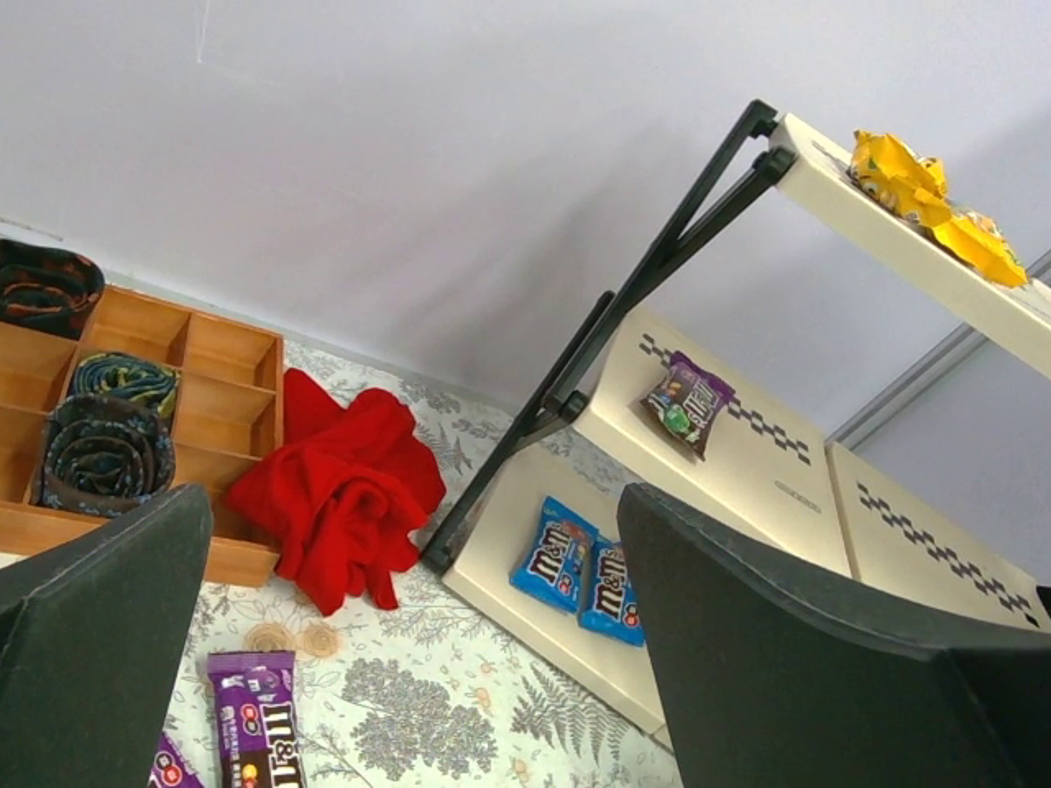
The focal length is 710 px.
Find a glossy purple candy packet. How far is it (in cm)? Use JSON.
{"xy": [253, 673], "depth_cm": 47.7}
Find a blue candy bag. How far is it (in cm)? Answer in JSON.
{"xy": [611, 608], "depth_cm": 64.9}
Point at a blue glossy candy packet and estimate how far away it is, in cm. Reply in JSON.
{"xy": [549, 573], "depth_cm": 63.7}
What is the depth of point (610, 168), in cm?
71.9
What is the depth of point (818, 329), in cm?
89.2
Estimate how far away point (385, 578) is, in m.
0.58
